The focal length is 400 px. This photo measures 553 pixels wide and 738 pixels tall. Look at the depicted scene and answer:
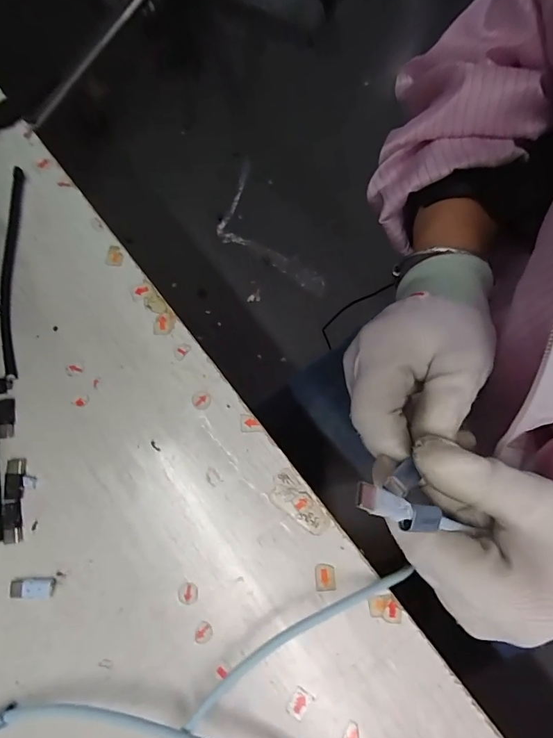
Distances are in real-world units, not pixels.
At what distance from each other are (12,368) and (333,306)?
2.899 ft

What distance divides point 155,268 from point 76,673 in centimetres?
105.0

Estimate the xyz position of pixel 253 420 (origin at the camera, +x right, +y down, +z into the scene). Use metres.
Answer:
(-0.012, 0.028, 0.203)

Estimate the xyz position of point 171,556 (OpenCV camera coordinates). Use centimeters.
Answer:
(-5.2, 9.3, 18.5)

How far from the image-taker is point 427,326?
0.195m

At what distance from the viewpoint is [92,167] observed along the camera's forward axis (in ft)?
3.422

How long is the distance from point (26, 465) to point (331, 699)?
0.607 feet

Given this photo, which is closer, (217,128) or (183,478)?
(183,478)

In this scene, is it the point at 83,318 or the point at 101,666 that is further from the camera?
the point at 83,318

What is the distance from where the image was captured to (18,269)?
225 mm

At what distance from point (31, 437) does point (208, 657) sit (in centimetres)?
14.0

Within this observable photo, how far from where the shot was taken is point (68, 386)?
0.678 ft

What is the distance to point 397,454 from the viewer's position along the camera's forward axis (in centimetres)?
17.7

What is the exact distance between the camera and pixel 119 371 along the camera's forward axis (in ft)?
0.686

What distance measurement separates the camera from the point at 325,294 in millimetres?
1042

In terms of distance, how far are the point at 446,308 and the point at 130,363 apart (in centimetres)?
16.3

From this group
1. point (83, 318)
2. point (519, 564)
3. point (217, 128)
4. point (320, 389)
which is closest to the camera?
point (519, 564)

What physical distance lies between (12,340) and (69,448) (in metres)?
0.069

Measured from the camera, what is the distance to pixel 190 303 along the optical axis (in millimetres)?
1004

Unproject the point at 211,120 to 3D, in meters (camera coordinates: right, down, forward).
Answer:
(-0.218, -0.807, 1.375)

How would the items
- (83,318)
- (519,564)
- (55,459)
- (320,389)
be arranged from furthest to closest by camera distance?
(320,389) > (83,318) > (55,459) > (519,564)

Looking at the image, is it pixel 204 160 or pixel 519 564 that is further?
pixel 204 160

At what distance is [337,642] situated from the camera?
0.176 metres
